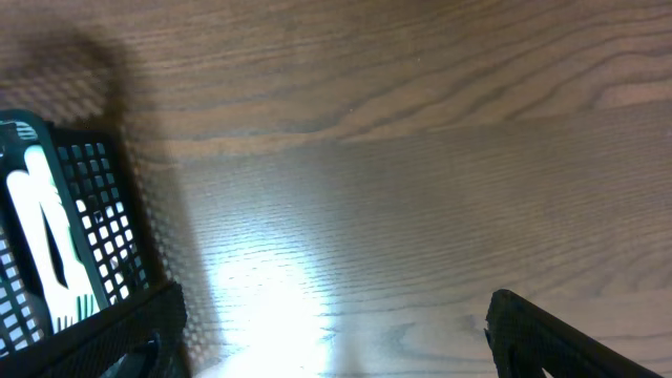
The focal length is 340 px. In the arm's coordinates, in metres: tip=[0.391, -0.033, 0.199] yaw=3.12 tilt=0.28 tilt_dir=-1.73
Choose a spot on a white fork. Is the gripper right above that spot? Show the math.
White fork: at (59, 297)
Going straight down, the gripper lands at: (324, 191)
Gap right in the image ≈ -0.239 m
Gap up in the image ≈ -0.097 m
Image right, in the arm's axes = (cos(yaw), sin(yaw)) = (cos(3.12), sin(3.12)) = (-1.000, 0.022)
Image up, in the arm's axes = (-sin(yaw), cos(yaw)) = (-0.022, -1.000)
Move = gap right × image right + gap up × image up = -0.239 × (-1.000, 0.022) + (-0.097) × (-0.022, -1.000) = (0.241, 0.092) m
New position = tip + move = (0.391, -0.033) + (0.241, 0.092) = (0.632, 0.059) m
Length of the move = √(0.241² + 0.092²) = 0.258 m
Lined up (within 0.02 m)? 0.258 ≥ 0.02, so no
